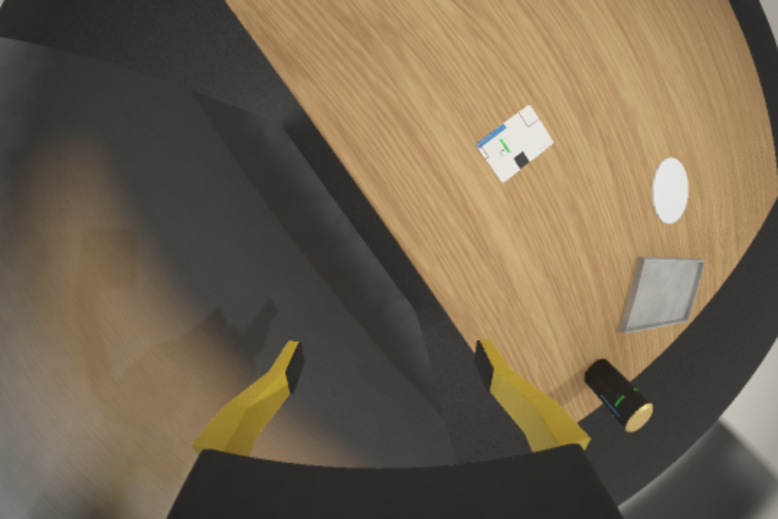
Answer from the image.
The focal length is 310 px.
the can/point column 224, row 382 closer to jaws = point column 224, row 382
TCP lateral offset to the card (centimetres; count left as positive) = -14.3
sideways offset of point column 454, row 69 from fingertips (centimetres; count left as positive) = -7.2
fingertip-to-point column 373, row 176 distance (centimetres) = 21.1
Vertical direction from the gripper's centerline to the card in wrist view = up
